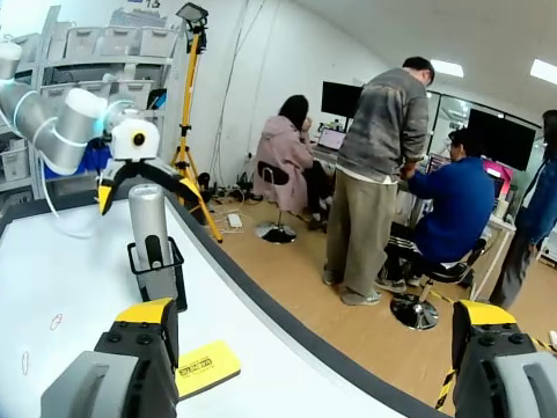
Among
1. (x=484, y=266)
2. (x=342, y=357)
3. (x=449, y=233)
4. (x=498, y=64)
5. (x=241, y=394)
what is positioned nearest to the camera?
(x=241, y=394)

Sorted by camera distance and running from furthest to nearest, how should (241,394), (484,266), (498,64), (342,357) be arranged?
(498,64) → (484,266) → (342,357) → (241,394)

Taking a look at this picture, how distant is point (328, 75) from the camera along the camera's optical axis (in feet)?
11.222

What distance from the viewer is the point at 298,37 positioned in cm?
280.7

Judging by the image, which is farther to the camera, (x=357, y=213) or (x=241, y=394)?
(x=357, y=213)

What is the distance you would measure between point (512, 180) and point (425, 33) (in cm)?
243.8

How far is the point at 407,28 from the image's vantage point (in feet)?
7.910

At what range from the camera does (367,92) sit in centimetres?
112.4

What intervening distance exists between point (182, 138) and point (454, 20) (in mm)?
3242

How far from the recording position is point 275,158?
1.759 m

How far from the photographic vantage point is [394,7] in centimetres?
199.0

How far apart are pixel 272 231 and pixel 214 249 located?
1688 mm

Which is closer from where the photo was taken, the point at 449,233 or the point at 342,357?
the point at 342,357

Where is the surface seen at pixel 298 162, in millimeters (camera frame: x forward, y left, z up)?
(1765, -141, 339)

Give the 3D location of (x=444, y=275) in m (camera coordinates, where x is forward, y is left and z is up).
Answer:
(1.123, -0.926, -0.394)

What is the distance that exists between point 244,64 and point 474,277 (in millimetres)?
3309

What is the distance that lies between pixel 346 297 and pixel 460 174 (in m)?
1.019

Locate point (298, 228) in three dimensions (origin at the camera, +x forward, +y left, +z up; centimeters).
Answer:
(238.9, -19.1, -19.3)

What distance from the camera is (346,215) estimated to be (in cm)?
142.1

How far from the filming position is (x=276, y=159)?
1.756 metres

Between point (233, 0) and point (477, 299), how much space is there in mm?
3935

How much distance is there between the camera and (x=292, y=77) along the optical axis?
9.941 feet

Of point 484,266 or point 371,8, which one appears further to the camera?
point 371,8
